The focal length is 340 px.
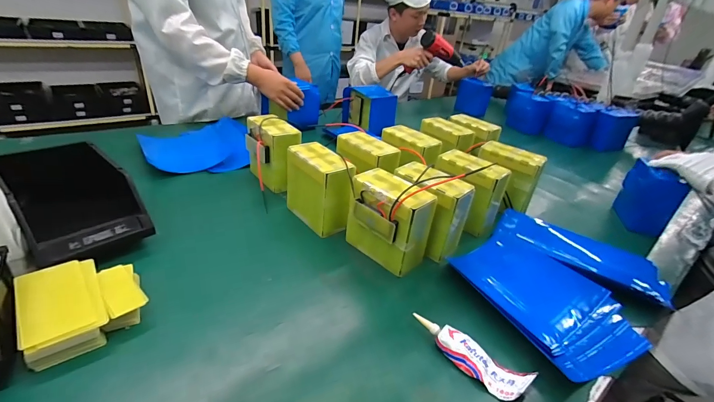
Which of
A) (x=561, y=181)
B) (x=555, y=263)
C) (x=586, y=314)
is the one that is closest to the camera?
(x=586, y=314)

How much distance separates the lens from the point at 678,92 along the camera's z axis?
209.4 centimetres

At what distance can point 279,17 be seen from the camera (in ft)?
5.923

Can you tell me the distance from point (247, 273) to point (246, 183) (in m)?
0.335

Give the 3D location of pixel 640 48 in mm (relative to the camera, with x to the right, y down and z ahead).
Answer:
(1444, -777, 1728)

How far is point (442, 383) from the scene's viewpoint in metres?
0.449

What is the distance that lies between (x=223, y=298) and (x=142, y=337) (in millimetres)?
114

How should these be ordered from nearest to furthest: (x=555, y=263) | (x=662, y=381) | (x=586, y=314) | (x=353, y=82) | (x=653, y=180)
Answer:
(x=586, y=314) → (x=555, y=263) → (x=662, y=381) → (x=653, y=180) → (x=353, y=82)

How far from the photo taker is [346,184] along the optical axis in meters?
0.639

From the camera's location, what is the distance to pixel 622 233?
0.887m

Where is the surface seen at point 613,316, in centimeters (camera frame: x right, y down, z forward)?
(39.7, 17.8, 52.6)

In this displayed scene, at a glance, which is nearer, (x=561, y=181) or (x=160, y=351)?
(x=160, y=351)

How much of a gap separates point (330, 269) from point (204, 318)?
21.3 cm

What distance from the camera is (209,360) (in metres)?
0.442

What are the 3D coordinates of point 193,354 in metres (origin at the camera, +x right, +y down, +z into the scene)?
(-0.216, 0.203, 0.448)

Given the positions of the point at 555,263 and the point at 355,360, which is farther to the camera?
the point at 555,263

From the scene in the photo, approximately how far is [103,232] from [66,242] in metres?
0.048

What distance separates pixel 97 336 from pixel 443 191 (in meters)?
0.543

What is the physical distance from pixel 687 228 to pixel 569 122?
0.649 m

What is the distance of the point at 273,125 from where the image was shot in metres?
0.792

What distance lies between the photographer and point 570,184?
1.145 metres

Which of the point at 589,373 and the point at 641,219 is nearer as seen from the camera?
the point at 589,373

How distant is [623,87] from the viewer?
75.34 inches
